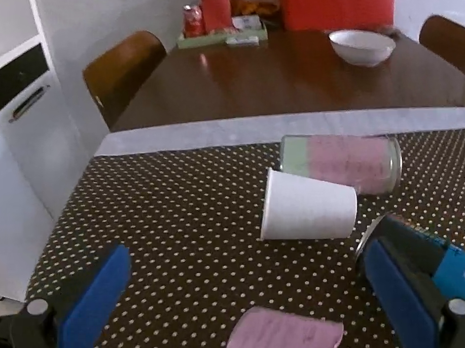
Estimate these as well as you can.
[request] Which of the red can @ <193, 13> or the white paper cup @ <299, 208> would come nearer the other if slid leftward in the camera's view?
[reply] the white paper cup
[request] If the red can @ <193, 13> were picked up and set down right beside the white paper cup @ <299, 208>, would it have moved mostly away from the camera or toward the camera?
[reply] toward the camera
